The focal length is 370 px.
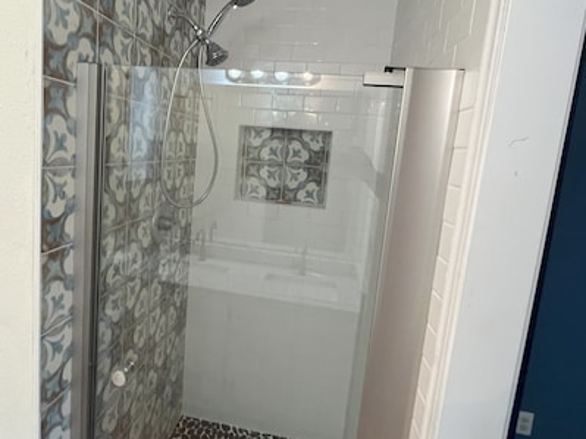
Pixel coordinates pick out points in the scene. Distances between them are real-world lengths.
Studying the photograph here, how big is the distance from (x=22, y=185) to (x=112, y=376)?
28.7 inches

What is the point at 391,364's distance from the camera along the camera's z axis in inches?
36.5

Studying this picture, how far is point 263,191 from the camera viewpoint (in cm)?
191

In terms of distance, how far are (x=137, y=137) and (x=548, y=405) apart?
7.13 ft

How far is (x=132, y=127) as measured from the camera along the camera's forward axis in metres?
1.18

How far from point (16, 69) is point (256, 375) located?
179 centimetres

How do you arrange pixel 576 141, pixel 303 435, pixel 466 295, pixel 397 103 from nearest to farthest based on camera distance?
1. pixel 466 295
2. pixel 397 103
3. pixel 576 141
4. pixel 303 435

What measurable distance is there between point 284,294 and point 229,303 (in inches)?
11.7

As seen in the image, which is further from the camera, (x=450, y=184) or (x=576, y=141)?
(x=576, y=141)

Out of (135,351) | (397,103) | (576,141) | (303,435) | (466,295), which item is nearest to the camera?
(466,295)

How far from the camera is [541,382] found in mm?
1907

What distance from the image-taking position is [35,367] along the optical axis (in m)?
0.88

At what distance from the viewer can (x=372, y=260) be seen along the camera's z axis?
5.29ft

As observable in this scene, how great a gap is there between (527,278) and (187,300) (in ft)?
5.30

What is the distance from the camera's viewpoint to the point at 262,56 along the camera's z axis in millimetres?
1823

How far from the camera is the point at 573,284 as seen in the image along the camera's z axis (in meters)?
1.80

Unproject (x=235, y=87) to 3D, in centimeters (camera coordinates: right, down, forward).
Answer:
(-29, -66, 173)

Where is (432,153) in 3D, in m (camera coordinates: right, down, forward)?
(0.29, -0.15, 0.82)

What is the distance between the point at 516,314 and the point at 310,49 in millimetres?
1532

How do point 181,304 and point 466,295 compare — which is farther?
point 181,304

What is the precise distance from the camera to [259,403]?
2038 millimetres

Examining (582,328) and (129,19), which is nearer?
(129,19)

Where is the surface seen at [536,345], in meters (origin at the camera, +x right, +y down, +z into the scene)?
(1.08, 0.56, 1.87)
